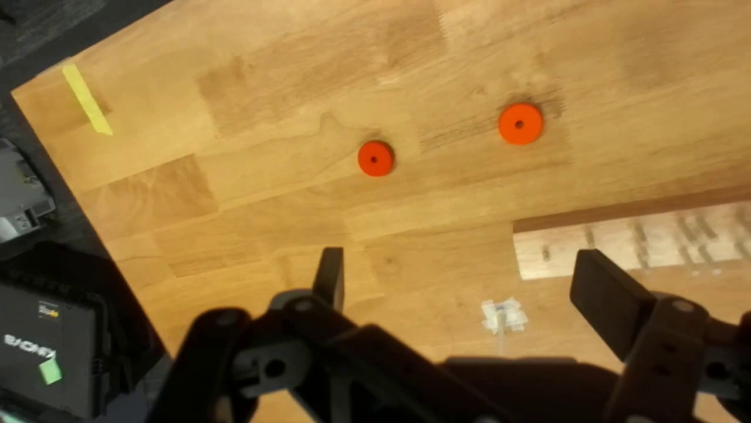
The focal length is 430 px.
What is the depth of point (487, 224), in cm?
44.0
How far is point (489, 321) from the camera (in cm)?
48.7
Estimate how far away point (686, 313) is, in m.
0.11
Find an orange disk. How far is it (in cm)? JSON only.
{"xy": [520, 121], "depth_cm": 38.6}
